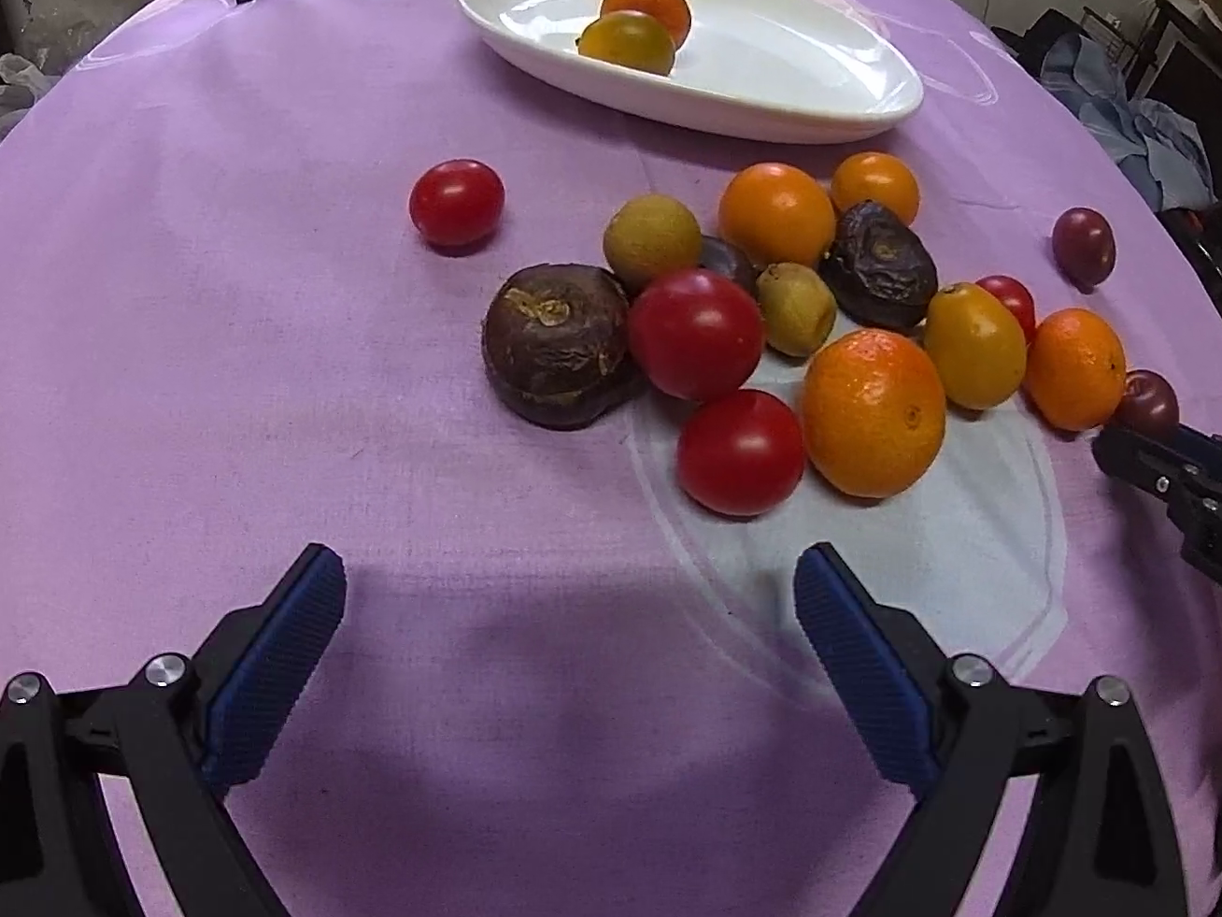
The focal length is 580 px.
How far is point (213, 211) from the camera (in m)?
0.184
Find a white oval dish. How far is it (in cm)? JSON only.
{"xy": [811, 95], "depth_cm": 25.8}
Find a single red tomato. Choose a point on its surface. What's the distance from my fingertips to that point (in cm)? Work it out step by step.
Where the fingertips would meet: pixel (566, 544), depth ≈ 13.1 cm
Single red tomato: pixel (457, 202), depth ≈ 16.7 cm
Ahead = object depth − fingertip depth = 16.7 − 13.1 = 3.6 cm
Right of the fingertips ≈ -3.4 cm
Down from the fingertips ≈ -9.4 cm
Distance = √(ahead² + right² + down²) = √(3.6² + (-3.4)² + (-9.4)²) = 10.6 cm
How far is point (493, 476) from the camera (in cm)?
13.9
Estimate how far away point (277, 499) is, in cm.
13.0
